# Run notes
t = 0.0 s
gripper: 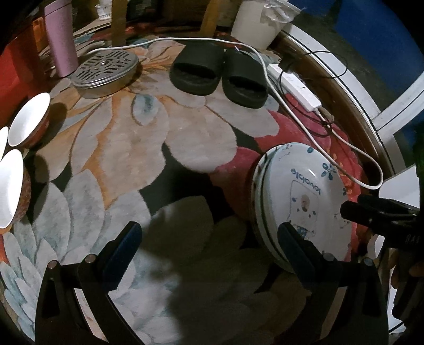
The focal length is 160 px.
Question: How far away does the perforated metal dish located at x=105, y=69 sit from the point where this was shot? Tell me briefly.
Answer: Roughly 7.8 inches.

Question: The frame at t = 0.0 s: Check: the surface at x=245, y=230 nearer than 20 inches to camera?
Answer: yes

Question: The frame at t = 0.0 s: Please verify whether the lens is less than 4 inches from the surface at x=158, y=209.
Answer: no

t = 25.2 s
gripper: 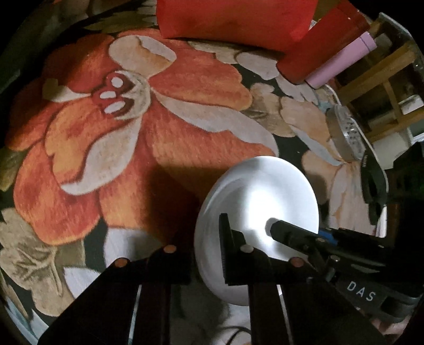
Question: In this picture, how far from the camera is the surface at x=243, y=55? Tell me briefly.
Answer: The surface at x=243, y=55 sits about 8.8 inches away.

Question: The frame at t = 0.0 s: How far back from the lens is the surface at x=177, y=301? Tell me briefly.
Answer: That's 5.7 inches.

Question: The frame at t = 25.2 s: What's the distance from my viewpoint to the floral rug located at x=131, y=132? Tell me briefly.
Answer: I'd say 5.3 inches.

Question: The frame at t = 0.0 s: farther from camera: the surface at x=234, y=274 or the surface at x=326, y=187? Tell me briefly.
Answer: That would be the surface at x=326, y=187.

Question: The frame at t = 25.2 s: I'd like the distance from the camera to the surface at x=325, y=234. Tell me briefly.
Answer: I'd estimate 4.3 inches.

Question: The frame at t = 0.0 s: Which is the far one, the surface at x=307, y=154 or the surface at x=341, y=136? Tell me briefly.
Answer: That would be the surface at x=341, y=136.

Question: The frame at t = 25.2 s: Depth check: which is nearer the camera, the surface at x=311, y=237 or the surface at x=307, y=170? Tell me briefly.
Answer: Closer: the surface at x=311, y=237

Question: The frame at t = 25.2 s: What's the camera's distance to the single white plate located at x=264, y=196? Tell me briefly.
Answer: The camera is 5.3 inches from the single white plate located at x=264, y=196.

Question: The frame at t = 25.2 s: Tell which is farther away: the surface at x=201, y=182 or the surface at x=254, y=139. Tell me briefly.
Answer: That would be the surface at x=254, y=139.

